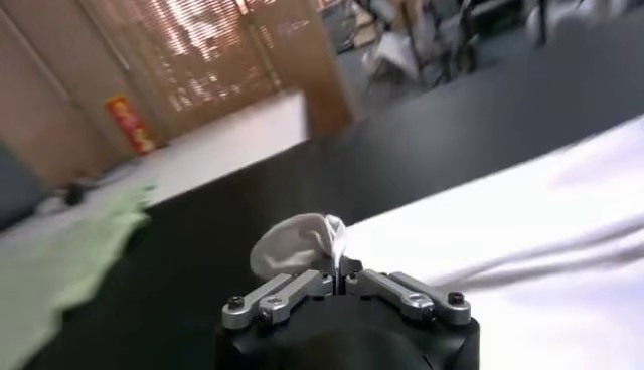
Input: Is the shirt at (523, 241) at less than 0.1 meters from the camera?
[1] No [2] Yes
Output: [1] No
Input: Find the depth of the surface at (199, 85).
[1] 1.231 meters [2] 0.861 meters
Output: [1] 1.231 meters
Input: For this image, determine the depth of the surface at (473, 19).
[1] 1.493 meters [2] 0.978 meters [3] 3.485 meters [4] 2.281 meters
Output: [3] 3.485 meters
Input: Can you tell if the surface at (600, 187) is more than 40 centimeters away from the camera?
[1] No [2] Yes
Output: [1] No
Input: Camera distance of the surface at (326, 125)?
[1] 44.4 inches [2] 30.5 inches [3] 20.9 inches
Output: [1] 44.4 inches
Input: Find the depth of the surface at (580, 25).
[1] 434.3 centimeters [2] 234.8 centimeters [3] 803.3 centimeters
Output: [2] 234.8 centimeters
